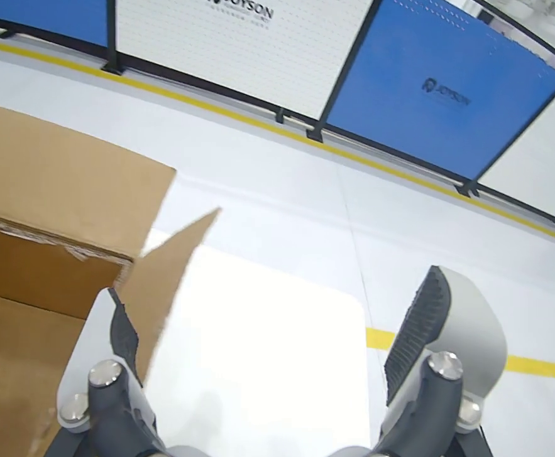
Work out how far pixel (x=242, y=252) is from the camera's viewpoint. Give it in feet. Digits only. 4.6
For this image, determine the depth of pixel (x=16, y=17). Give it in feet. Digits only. 6.1
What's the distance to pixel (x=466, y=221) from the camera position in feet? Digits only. 7.4
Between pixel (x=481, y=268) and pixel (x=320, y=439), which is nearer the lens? pixel (x=320, y=439)
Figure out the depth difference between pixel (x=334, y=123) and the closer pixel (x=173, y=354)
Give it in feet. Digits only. 6.4
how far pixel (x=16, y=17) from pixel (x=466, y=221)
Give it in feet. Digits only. 10.8
